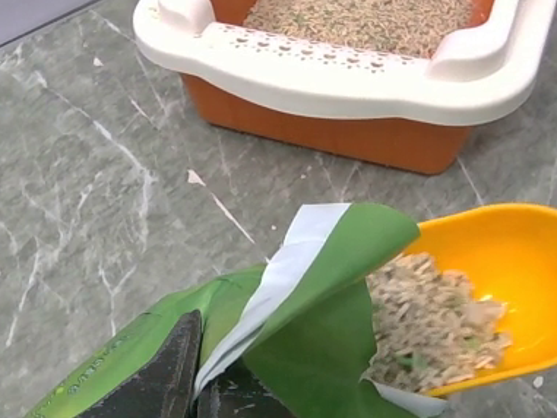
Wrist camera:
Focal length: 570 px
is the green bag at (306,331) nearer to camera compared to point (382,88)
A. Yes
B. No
A
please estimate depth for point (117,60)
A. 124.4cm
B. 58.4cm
B
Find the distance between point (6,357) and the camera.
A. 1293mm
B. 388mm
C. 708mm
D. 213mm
B
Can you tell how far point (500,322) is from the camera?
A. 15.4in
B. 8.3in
B
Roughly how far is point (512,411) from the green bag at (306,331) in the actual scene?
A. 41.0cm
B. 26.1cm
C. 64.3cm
B
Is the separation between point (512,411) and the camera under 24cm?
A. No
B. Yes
A
